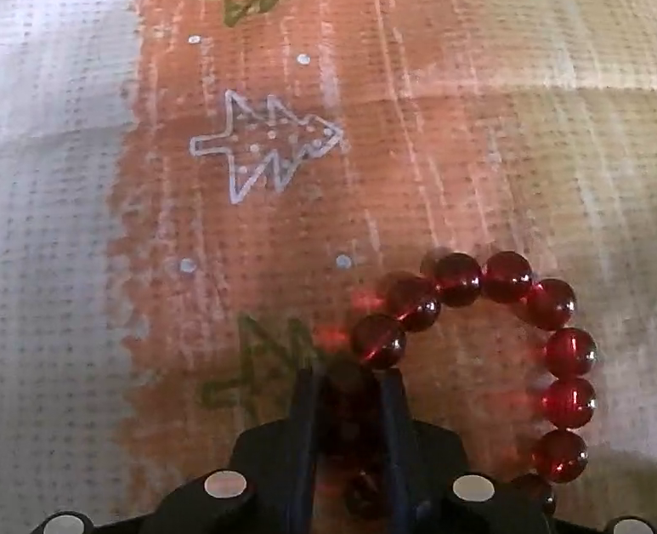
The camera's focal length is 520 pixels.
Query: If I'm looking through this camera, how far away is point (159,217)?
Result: Point (159,217) sits about 13.1 centimetres away.
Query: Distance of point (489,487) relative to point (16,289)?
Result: Straight line: 12.1 centimetres.
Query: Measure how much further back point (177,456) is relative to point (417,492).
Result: That's about 3.3 centimetres.
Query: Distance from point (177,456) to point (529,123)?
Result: Approximately 13.4 centimetres.
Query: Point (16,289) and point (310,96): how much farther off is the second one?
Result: by 2.6 centimetres
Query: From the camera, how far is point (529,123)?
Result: That's 14.6 centimetres.
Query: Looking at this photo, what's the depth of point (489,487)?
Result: That's 7.7 centimetres.
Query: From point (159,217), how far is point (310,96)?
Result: Close to 5.6 centimetres.
